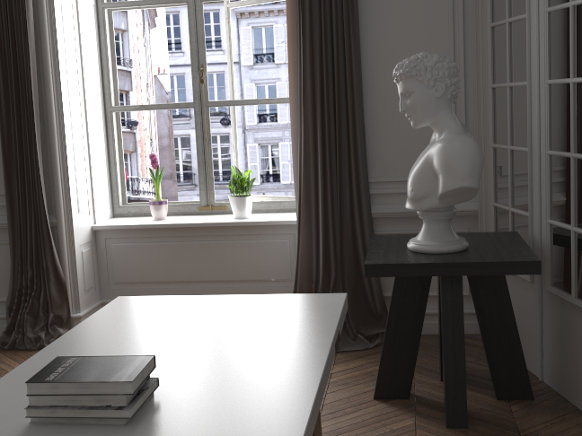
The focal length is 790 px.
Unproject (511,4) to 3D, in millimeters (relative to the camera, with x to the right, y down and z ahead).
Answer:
(1144, -1112, 4098)

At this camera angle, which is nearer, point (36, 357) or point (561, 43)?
point (36, 357)

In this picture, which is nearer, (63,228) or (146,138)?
(63,228)

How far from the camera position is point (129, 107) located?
18.7 ft

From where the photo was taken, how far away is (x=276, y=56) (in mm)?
8379

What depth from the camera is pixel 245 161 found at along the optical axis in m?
8.57

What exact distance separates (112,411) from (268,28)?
696cm

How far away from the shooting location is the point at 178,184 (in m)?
8.63

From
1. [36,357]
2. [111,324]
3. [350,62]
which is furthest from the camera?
[350,62]

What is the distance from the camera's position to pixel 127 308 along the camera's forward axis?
2.93 metres

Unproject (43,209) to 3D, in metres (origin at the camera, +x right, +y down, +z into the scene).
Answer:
(-1.59, -0.06, 5.11)

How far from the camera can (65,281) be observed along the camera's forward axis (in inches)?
203

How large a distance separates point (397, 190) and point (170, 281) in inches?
68.7

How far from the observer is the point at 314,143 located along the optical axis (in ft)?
15.5

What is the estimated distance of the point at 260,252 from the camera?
540 cm

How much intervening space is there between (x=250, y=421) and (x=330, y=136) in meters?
3.04

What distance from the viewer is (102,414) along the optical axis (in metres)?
1.84

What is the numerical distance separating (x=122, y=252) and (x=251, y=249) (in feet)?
3.00

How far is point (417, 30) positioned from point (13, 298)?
3078 millimetres

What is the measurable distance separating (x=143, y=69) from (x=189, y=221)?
11.4ft

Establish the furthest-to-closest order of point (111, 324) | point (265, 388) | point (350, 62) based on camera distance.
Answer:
point (350, 62)
point (111, 324)
point (265, 388)

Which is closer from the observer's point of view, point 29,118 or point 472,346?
point 472,346

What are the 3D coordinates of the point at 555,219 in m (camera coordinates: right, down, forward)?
(1.26, 0.01, 3.78)
